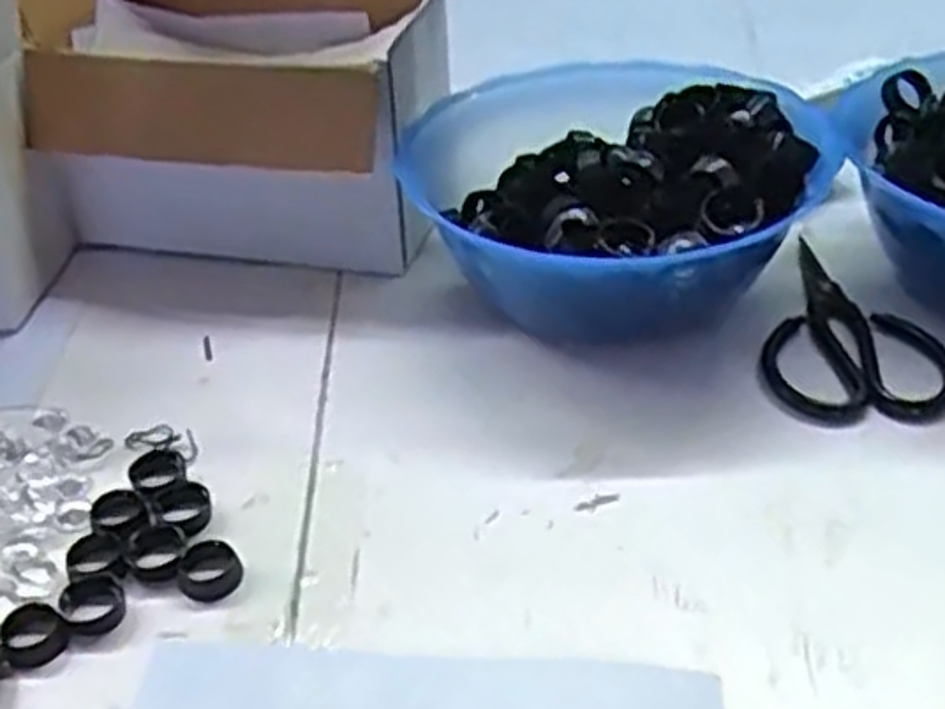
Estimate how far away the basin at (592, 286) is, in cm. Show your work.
Edges: (393, 166), (843, 166)
Actual span ~ 26.5 cm
Span in the image = 843 - 393 = 450 px
Focal length ~ 1110 px
Distance = focal length * actual span / span in the image = 1110 * 26.5 / 450 = 65.4 cm
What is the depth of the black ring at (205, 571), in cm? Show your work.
Edges: (176, 571), (244, 571)
Actual span ~ 3.1 cm
Span in the image = 244 - 176 = 68 px
Distance = focal length * actual span / span in the image = 1110 * 3.1 / 68 = 50.6 cm
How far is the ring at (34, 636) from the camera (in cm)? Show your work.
Edges: (0, 636), (70, 636)
Actual span ~ 3.2 cm
Span in the image = 70 - 0 = 70 px
Distance = focal length * actual span / span in the image = 1110 * 3.2 / 70 = 50.7 cm
